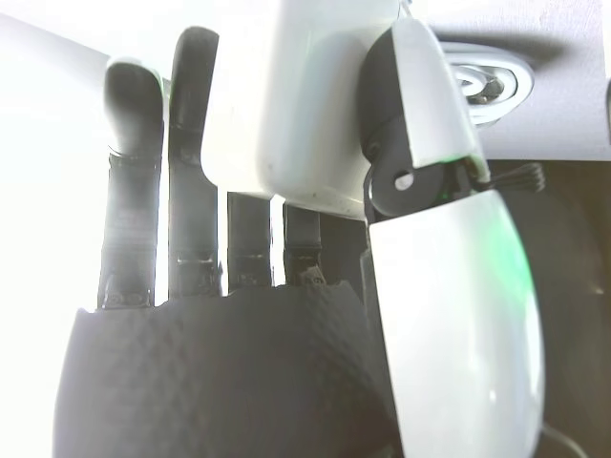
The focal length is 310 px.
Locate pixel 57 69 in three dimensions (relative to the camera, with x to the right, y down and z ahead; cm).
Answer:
(-24.5, -17.4, 28.1)

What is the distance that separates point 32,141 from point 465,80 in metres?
0.381

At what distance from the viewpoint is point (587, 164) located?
0.422 m

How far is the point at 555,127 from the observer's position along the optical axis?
31.0 cm

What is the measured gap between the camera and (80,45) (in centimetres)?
28.9

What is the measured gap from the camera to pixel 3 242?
0.276 metres

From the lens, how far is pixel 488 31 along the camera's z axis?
0.572 feet

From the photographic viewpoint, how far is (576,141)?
341mm

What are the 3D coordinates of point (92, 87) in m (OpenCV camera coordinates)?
(-0.226, -0.167, 0.306)

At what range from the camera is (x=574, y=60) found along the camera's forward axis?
0.189 metres

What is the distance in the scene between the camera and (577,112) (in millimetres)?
265

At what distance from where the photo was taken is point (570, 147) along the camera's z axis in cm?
36.8

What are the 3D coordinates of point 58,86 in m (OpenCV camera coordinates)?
(-0.247, -0.159, 0.285)
